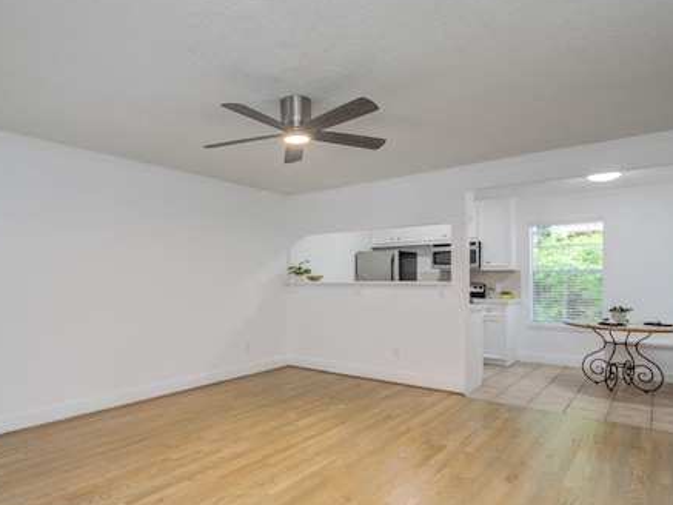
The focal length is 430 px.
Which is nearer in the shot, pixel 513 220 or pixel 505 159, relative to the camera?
pixel 505 159

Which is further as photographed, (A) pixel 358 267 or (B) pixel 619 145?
(A) pixel 358 267

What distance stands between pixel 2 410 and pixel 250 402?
2123mm

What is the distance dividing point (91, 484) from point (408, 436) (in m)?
2.29

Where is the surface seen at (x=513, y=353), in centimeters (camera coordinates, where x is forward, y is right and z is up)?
(662, 262, -154)

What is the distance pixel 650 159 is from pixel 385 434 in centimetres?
322

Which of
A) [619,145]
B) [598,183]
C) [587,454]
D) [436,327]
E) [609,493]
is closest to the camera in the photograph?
[609,493]

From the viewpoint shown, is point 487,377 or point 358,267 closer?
point 487,377

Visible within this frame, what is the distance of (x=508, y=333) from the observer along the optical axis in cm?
651

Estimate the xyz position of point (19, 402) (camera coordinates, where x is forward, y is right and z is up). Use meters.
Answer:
(3.30, -2.66, -1.26)

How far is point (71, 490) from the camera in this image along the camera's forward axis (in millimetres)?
2345

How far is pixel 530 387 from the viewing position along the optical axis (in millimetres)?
5109

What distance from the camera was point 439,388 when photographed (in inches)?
191

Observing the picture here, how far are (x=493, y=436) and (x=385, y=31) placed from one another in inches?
118

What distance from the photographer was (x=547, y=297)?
6687mm

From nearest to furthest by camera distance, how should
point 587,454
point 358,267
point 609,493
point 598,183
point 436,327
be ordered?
point 609,493 → point 587,454 → point 436,327 → point 598,183 → point 358,267

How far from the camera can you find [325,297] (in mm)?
5900

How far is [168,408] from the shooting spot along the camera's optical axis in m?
3.95

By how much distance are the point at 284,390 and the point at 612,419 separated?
10.3 feet

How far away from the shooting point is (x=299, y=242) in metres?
6.36

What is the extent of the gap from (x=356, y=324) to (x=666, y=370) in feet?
12.5

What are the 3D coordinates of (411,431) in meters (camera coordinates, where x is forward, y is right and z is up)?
(3.50, 0.61, -1.48)

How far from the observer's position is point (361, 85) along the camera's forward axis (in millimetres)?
2731
